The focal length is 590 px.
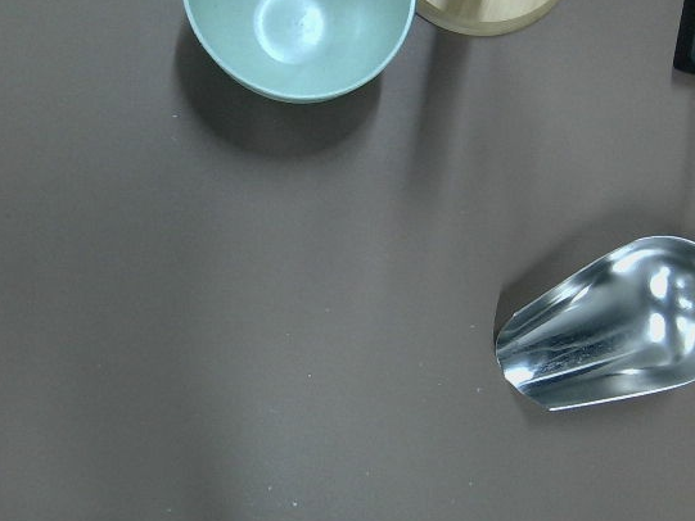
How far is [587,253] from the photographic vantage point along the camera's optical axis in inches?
16.51

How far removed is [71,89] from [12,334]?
0.519 ft

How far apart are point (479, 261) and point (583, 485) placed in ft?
0.561

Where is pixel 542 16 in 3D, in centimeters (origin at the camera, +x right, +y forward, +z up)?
(13.5, 42.0, 17.0)

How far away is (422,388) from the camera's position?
39.7 cm

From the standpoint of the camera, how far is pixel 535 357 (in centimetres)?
40.0

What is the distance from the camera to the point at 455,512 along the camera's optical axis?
0.397 metres

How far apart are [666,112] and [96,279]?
407 millimetres

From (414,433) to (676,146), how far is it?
27.5 centimetres

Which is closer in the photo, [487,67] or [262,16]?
[262,16]

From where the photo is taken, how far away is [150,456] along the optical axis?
0.369 m

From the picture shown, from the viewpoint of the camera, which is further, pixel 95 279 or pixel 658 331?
pixel 658 331

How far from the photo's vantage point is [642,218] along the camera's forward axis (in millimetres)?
426

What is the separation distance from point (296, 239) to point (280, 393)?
0.331 feet

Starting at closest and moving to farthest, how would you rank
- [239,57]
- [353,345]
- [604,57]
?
[239,57]
[353,345]
[604,57]

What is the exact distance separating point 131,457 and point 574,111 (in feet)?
1.235

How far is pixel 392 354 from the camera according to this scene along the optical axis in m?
0.395

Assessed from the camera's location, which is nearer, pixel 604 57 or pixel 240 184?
pixel 240 184

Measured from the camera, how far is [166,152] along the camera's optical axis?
0.379m

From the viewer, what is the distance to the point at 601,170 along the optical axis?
16.66 inches

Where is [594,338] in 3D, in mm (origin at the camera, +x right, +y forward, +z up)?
(163, 398, -52)

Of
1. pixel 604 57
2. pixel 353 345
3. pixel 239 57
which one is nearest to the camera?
pixel 239 57

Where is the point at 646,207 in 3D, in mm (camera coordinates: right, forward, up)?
(211, 427, 38)
